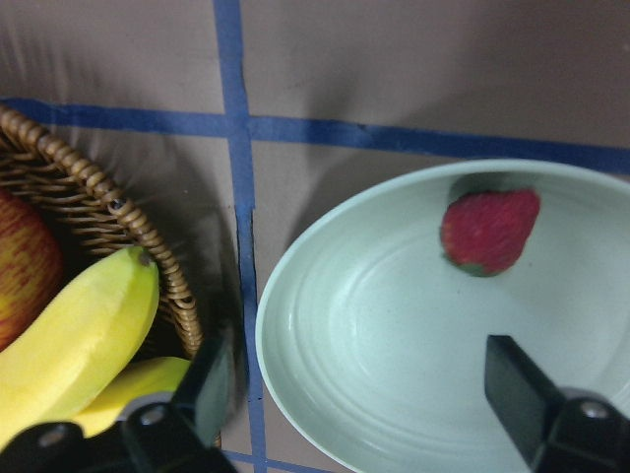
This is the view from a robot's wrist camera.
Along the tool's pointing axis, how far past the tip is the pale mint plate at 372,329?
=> About 5.6 cm
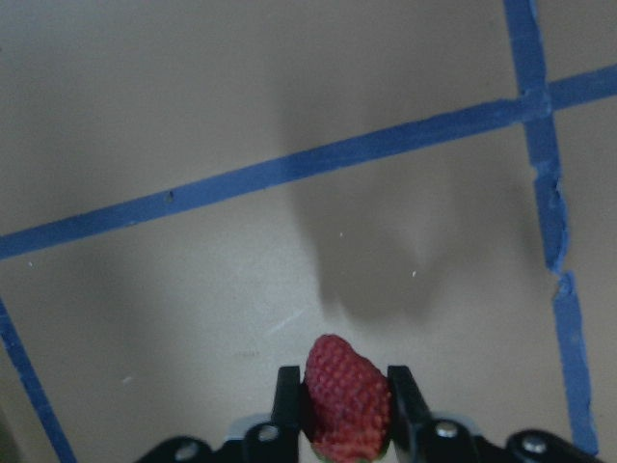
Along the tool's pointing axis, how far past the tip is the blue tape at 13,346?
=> About 4.5 cm
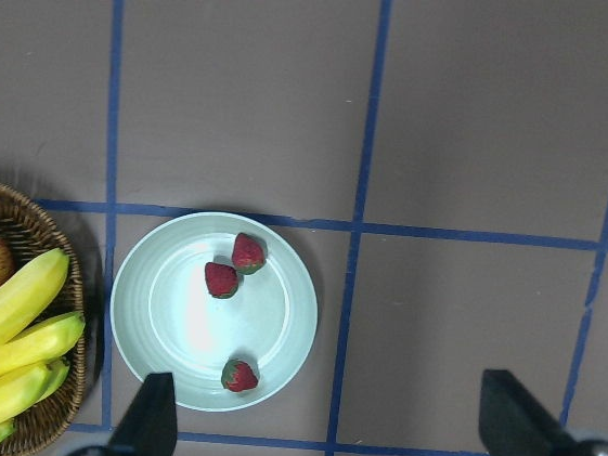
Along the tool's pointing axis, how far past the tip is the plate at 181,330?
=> About 32.7 cm
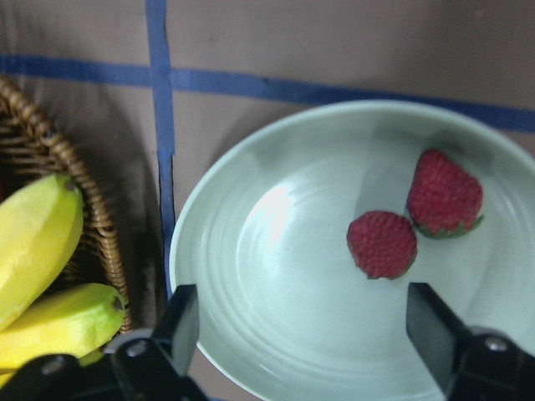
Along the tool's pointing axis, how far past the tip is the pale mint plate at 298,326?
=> About 6.2 cm
